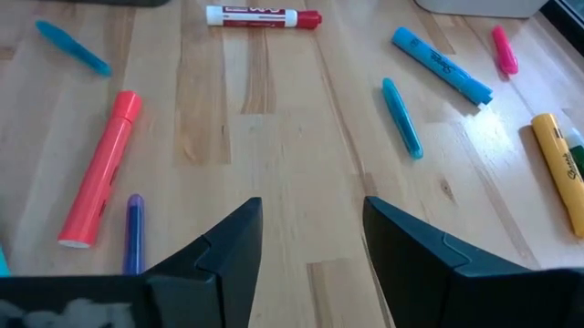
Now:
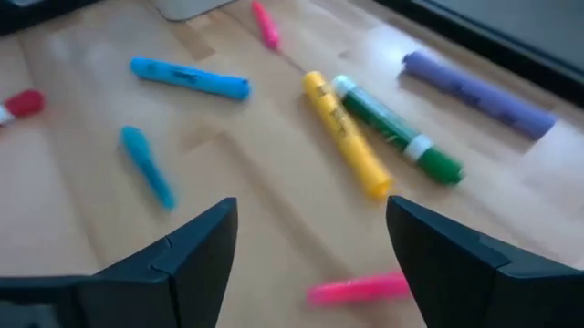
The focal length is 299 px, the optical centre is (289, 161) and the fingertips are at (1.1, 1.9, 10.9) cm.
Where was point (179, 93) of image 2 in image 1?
[424, 72]
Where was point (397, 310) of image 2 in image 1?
out of view
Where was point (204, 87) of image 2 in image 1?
[451, 79]
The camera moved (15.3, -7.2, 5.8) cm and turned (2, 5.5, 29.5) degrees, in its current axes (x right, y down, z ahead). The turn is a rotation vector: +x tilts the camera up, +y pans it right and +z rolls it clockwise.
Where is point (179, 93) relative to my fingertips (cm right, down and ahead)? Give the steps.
Match in image 1: (424, 72)
Lens distortion: small
Without the rotation = (424, 72) rotated by (-2, -5.5, -29.5) degrees = (335, 40)
Shift in x = 335 - 179 = 156 px
Pixels from centre = 335 - 289 = 46 px
Depth = (focal length * move right - pixels from centre * move ahead) / shift = (299 * 15.3 - 46 * 5.8) / 156 = (4574.7 - 266.8) / 156 = 4307.9 / 156 = 27.6 cm
Right of the camera = (x - centre x) * depth / focal length = (179 - 289) * 27.6 / 299 = -10.2 cm
Down from the camera = (y - centre y) * depth / focal length = (93 - 161) * 27.6 / 299 = -6.3 cm
Offset = (right, down, depth) - fingertips = (-10.2, -6.3, 27.6) - (1.1, 1.9, 10.9) = (-11.3, -8.2, 16.7) cm
Would the fingertips close on that exact spot? no
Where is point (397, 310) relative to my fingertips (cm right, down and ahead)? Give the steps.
Match in image 1: out of view, so can't triangulate
Depth ≈ 16.5 cm
Right of the camera = (x - centre x) * depth / focal length = (397 - 289) * 16.5 / 299 = 6.0 cm
Down from the camera = (y - centre y) * depth / focal length = (310 - 161) * 16.5 / 299 = 8.2 cm
Offset = (right, down, depth) - fingertips = (6.0, 8.2, 16.5) - (1.1, 1.9, 10.9) = (4.9, 6.3, 5.6) cm
Would the fingertips close on that exact spot? no
